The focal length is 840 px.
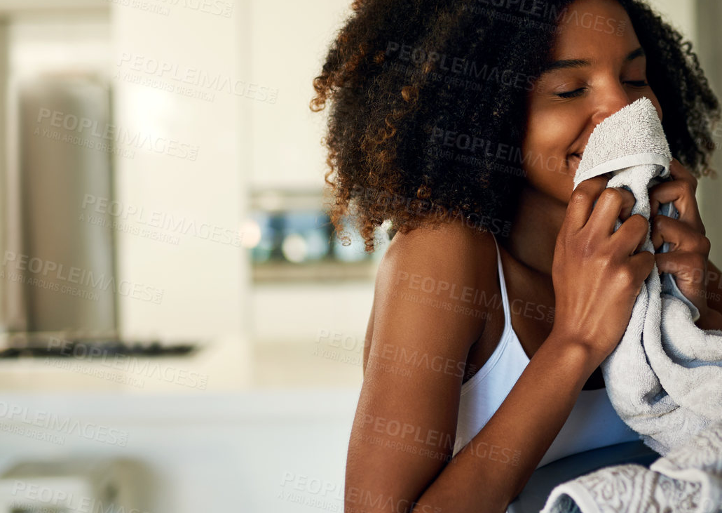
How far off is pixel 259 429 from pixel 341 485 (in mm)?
273

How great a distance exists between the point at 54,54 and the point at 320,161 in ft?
6.25

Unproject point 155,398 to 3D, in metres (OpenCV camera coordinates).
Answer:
(-0.50, 0.35, 2.10)

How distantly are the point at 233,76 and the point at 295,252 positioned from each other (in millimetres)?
936

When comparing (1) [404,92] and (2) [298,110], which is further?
(2) [298,110]

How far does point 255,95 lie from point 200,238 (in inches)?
30.3

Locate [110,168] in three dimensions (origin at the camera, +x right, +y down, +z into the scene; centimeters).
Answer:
(-140, -49, 479)

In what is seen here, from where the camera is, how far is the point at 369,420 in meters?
0.73

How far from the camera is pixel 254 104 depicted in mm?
4255

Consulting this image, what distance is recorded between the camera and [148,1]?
169 inches

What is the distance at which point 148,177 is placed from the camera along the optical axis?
434cm

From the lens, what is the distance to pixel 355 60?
1.02m

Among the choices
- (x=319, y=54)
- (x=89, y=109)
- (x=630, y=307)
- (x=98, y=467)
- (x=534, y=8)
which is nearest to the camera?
(x=630, y=307)

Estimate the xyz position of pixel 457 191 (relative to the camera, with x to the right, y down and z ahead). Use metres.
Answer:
(0.11, -0.07, 0.91)

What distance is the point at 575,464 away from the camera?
80 cm

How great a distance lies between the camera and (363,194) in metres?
1.01

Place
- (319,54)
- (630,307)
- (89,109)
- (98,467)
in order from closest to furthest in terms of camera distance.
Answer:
(630,307), (98,467), (319,54), (89,109)

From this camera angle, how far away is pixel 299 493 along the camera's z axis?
232 cm

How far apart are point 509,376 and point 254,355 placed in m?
1.93

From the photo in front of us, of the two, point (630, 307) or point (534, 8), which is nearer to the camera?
point (630, 307)

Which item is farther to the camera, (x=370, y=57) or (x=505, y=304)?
(x=370, y=57)

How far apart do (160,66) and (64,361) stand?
208 centimetres

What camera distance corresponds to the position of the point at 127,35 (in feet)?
14.0
